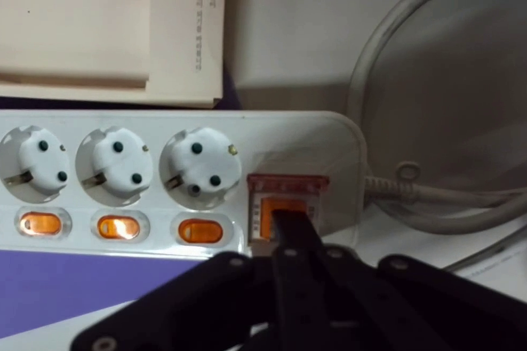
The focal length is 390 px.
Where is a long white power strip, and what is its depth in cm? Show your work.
Location: (39, 169)
Opposite edges: (120, 254), (121, 111)
Span in pixels = √((121 − 120)² + (254 − 111)²) = 143 px
True span ≈ 7.3 cm
Depth = focal length × true span ÷ span in pixels = 390 × 7.3 ÷ 143 = 19.9 cm
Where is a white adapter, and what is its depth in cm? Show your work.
Location: (205, 168)
Opposite edges: (189, 196), (217, 130)
Span in pixels = √((217 − 189)² + (196 − 130)²) = 72 px
True span ≈ 3.6 cm
Depth = focal length × true span ÷ span in pixels = 390 × 3.6 ÷ 72 = 19.5 cm
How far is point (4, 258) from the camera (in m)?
0.25
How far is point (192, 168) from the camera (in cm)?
20.1
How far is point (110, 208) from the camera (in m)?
0.20
